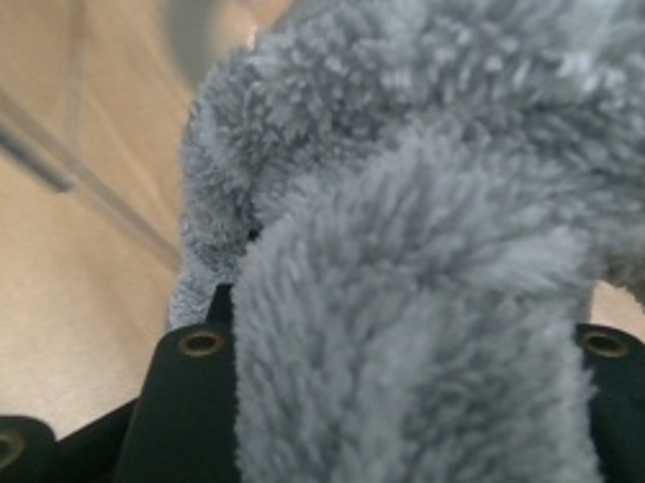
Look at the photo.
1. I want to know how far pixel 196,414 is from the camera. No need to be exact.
about 7 cm
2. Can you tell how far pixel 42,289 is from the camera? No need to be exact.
about 18 cm
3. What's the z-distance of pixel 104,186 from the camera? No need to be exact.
about 19 cm
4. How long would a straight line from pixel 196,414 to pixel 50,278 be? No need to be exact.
about 14 cm
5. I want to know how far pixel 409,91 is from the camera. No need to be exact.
about 7 cm
